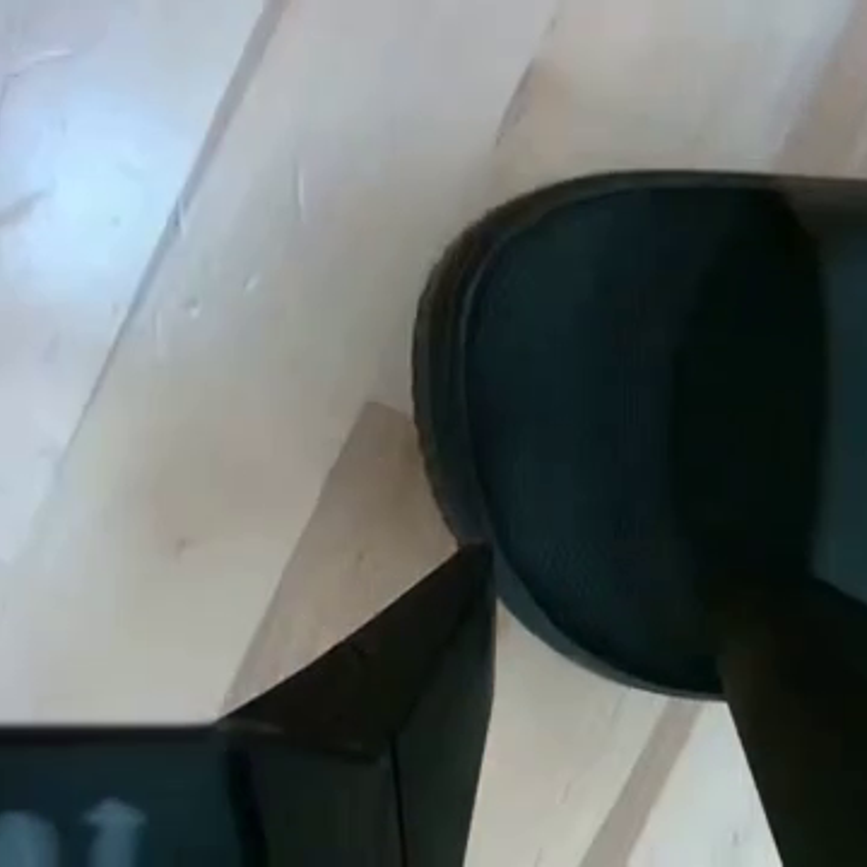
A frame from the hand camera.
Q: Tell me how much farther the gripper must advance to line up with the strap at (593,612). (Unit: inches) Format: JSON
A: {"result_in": 0.9}
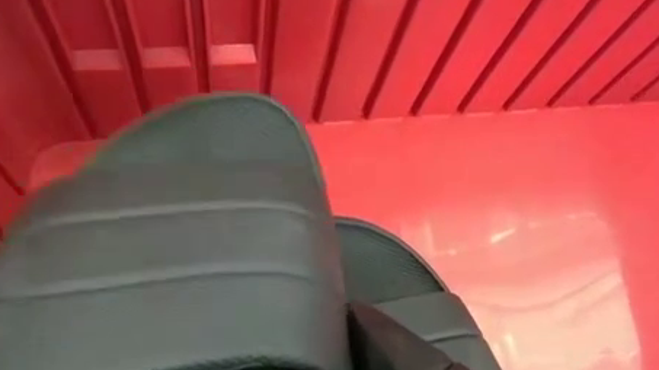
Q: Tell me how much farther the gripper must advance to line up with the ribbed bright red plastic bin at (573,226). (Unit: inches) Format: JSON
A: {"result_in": 6.9}
